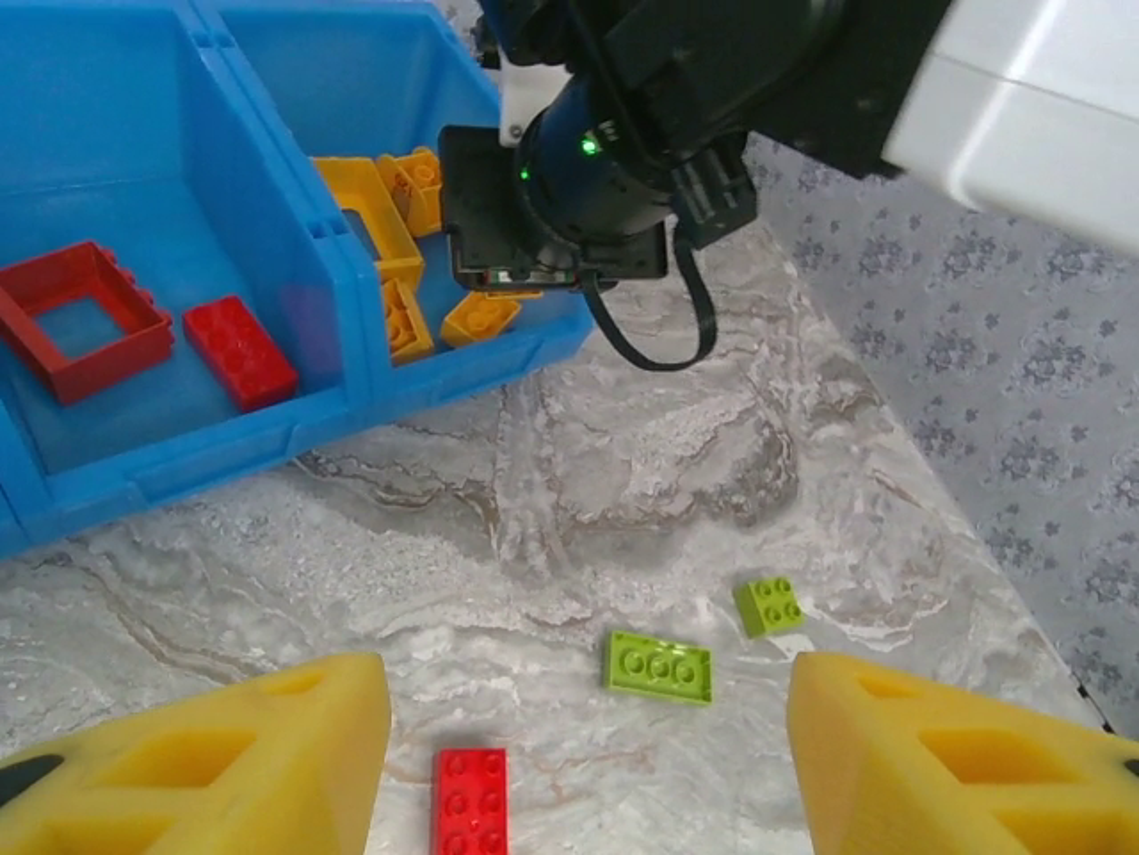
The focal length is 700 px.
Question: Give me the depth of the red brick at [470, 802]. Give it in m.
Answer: 0.314

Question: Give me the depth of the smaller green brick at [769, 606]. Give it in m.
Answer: 0.431

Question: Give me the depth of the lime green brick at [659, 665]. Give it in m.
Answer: 0.394

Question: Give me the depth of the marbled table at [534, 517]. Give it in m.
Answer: 0.423

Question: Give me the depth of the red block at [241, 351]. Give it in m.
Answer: 0.378

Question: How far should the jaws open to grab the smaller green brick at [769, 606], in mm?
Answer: 36

